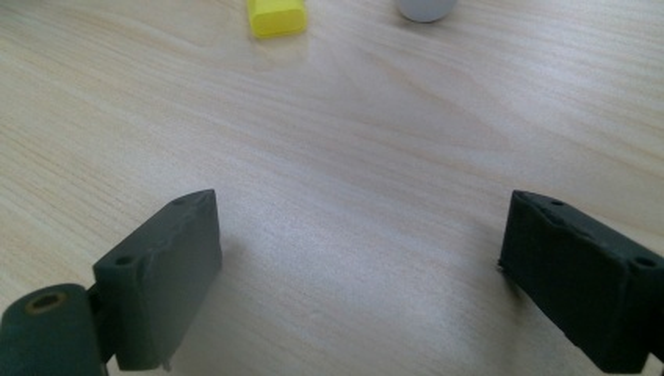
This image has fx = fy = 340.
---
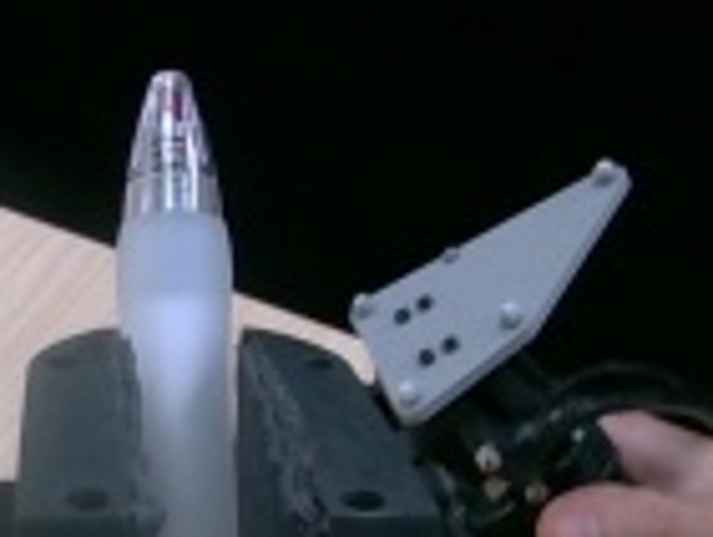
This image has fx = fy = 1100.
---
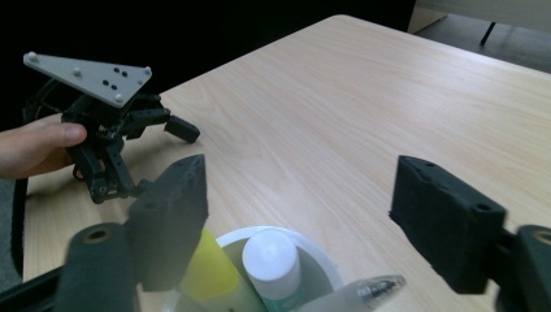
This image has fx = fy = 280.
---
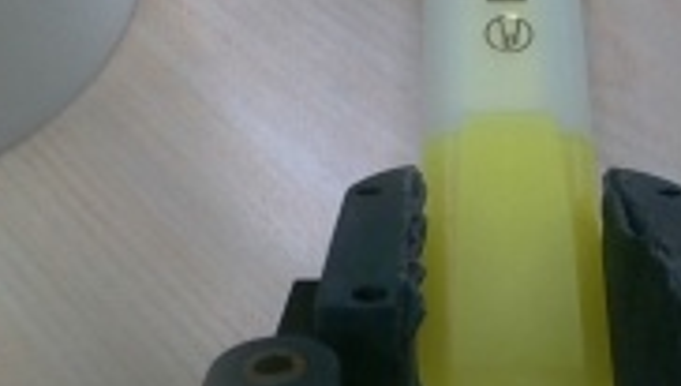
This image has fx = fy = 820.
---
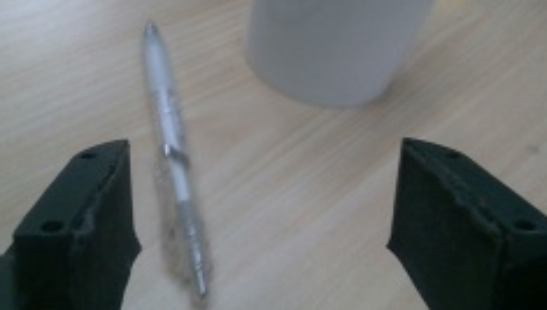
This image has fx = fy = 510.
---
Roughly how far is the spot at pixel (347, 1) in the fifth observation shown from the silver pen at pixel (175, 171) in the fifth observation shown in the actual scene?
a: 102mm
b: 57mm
a: 102mm

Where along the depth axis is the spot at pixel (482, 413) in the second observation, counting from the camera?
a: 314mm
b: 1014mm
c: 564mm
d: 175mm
a: 314mm

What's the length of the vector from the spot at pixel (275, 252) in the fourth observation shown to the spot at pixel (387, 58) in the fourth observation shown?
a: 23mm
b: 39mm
b: 39mm

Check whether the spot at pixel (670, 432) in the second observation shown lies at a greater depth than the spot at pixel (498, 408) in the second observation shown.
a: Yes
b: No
a: Yes

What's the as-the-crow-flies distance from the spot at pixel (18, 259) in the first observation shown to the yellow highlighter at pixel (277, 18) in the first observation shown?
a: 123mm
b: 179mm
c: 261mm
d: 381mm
a: 123mm

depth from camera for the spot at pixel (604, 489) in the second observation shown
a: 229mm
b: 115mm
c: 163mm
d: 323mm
d: 323mm

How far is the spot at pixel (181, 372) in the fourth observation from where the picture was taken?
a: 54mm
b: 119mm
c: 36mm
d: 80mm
b: 119mm

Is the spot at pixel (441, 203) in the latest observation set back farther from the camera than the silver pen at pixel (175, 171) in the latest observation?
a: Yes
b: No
b: No

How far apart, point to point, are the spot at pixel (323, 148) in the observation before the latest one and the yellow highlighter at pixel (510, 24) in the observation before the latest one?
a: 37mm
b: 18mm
a: 37mm

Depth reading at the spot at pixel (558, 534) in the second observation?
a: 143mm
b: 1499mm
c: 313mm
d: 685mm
c: 313mm

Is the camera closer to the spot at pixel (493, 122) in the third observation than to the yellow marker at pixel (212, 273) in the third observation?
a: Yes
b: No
b: No

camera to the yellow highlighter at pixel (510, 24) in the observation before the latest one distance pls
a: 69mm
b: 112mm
b: 112mm

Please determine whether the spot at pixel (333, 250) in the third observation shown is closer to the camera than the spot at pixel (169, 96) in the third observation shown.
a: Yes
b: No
a: Yes

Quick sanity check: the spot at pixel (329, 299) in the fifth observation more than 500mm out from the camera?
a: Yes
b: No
b: No

